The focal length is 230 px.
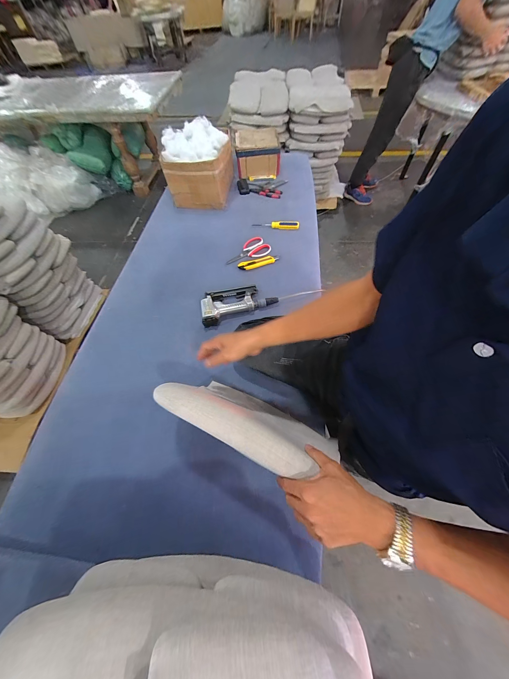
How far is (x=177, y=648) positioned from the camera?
0.800 feet

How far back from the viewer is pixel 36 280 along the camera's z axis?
4.028 feet

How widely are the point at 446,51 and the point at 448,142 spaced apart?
1.652ft

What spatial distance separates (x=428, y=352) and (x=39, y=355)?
5.618 ft

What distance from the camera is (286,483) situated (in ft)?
1.195

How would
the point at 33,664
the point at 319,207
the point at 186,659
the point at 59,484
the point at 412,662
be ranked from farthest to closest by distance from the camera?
the point at 319,207
the point at 412,662
the point at 59,484
the point at 33,664
the point at 186,659

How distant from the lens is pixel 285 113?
5.364 ft

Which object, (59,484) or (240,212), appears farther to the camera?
(240,212)

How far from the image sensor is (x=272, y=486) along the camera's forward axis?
533 millimetres

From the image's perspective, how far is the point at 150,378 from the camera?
661 mm

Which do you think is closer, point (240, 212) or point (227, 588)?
point (227, 588)

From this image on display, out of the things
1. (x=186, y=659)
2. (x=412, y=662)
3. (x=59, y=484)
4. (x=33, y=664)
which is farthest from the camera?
(x=412, y=662)

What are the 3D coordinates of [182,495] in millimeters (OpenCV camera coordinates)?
(-161, 346, 518)

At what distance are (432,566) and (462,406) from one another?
0.206m

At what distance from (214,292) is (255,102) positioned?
5.651 ft

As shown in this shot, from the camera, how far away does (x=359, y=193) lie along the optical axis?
225.1cm

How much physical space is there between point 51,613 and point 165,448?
29.6 cm

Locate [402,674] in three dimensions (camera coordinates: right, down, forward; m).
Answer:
(0.542, 1.223, 0.878)

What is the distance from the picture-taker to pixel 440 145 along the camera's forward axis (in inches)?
64.59

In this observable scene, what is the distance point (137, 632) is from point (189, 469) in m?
0.275

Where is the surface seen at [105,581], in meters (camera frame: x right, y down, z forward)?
(-0.214, 0.344, 0.333)

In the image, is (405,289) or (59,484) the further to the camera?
(59,484)

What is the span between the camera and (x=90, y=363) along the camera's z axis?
2.226 feet
